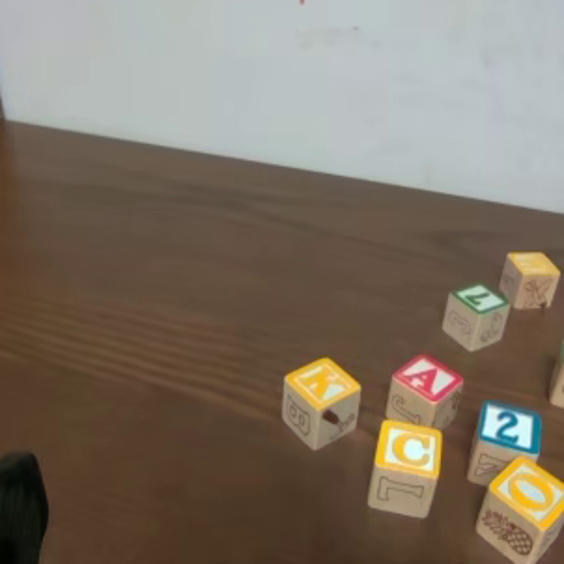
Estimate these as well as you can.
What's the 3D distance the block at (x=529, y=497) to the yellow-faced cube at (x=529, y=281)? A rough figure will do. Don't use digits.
Twenty centimetres
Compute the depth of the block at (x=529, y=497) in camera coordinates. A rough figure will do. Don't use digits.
Twenty-six centimetres
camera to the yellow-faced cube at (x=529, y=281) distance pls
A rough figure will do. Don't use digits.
Forty-three centimetres
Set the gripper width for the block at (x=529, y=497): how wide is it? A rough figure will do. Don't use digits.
Three centimetres
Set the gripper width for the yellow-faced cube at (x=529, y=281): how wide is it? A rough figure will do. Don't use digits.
Four centimetres
